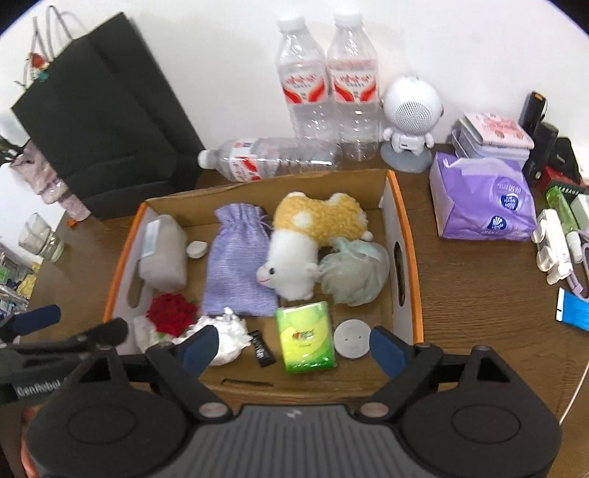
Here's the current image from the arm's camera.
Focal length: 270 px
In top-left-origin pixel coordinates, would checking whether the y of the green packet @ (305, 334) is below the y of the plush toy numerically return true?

no

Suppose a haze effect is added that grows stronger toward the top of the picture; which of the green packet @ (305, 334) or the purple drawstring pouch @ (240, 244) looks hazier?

the purple drawstring pouch

